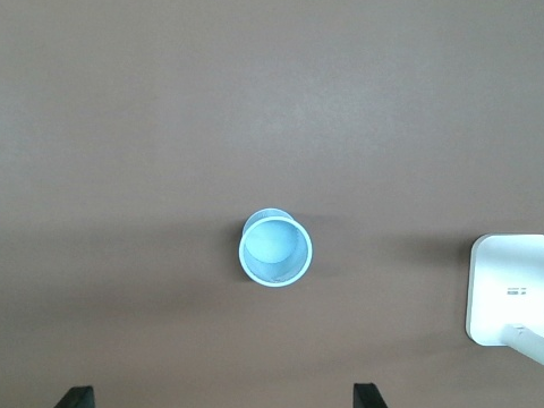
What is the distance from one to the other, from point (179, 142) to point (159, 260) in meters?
0.172

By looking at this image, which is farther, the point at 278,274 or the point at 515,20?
the point at 515,20

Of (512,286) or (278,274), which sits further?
(512,286)

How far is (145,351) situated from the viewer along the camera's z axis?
0.641m

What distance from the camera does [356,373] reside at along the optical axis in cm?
66.3

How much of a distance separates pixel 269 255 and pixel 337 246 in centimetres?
10.0

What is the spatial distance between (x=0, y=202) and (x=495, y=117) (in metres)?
0.715

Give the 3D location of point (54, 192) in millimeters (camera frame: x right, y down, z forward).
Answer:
(-309, -17, 612)

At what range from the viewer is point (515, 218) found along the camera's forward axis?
0.654 metres

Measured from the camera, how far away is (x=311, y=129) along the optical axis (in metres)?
0.625

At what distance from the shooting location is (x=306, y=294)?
25.47 inches

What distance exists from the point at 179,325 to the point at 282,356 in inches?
6.40

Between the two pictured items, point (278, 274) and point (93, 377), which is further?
point (93, 377)

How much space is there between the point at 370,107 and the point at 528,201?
0.894ft

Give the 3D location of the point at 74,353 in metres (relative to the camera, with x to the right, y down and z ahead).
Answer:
(-0.299, 0.225, 0.635)

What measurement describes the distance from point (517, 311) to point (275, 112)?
0.456 m

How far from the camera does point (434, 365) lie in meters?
0.669

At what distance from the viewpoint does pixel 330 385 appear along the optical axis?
66.2cm

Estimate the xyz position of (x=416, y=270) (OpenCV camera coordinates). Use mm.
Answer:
(213, 99, 653)

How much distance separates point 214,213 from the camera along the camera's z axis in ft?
2.061

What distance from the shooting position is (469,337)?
2.181 ft
